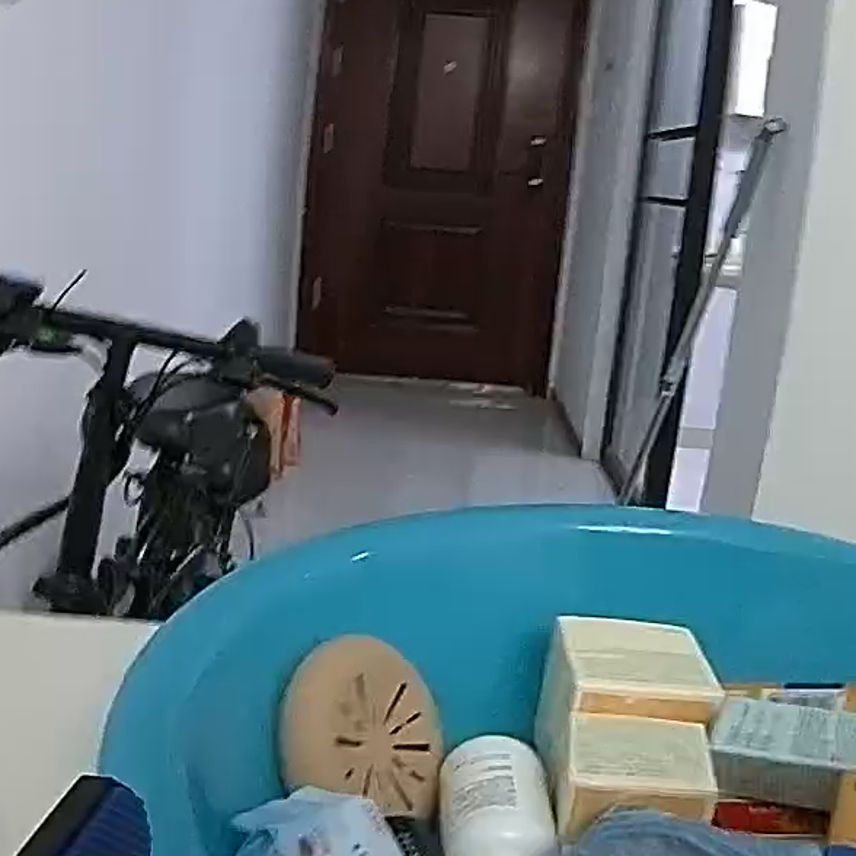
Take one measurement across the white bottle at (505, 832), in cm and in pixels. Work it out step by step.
Real size ~ 3.7 cm
Endpoints: (442, 839), (554, 827)
Size in the image = sqrt((554 - 442)**2 + (839 - 827)**2) = 113 px
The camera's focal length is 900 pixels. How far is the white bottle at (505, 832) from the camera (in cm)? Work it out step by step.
Distance from the camera = focal length * real size / size in the image = 900 * 3.7 / 113 = 29.5 cm
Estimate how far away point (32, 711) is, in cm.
35.9
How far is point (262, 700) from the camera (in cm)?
27.8
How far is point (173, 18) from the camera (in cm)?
167.0
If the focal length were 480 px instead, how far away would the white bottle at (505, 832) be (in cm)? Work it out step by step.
Distance from the camera = focal length * real size / size in the image = 480 * 3.7 / 113 = 15.7 cm
